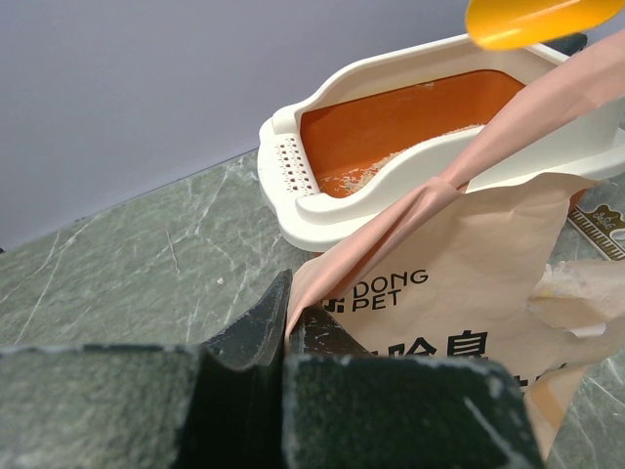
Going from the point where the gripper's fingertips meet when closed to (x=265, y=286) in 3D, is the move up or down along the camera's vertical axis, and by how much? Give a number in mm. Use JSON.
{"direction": "down", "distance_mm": 44}

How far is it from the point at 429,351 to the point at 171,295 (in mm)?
400

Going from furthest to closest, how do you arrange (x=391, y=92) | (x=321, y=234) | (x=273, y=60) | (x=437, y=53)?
(x=273, y=60)
(x=391, y=92)
(x=437, y=53)
(x=321, y=234)

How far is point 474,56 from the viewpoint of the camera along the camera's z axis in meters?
0.54

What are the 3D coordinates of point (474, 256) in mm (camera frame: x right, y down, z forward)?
(63, 7, 147)

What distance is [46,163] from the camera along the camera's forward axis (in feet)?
1.96

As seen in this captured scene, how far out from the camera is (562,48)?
69.0 cm

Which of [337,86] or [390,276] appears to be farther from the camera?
[337,86]

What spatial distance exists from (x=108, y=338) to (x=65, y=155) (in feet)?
1.07

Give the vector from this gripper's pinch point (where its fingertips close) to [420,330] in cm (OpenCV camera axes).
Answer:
(5.2, 2.2, 1.2)

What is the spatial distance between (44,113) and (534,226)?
657 mm

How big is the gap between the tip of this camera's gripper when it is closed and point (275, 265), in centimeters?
35.5

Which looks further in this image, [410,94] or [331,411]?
[410,94]

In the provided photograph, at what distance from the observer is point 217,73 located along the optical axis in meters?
0.64

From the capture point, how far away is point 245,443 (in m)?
0.06

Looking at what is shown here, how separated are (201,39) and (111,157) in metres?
0.24

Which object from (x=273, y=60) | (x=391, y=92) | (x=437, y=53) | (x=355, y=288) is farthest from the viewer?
(x=273, y=60)

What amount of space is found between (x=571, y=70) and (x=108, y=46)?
0.62 meters

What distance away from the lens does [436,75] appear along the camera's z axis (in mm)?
554

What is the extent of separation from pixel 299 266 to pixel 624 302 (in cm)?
34.8

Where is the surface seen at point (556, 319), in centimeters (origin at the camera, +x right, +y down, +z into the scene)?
(11.3, 3.8, 17.5)

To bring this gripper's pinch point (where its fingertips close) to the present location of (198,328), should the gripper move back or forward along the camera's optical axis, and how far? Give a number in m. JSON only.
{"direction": "forward", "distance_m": 0.298}

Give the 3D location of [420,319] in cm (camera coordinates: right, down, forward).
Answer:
(4.5, 3.4, 15.8)

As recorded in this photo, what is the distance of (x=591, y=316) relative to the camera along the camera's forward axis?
0.19 meters

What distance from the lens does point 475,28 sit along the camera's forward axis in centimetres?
34.4

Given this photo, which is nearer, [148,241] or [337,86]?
[337,86]

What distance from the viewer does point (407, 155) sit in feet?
1.14
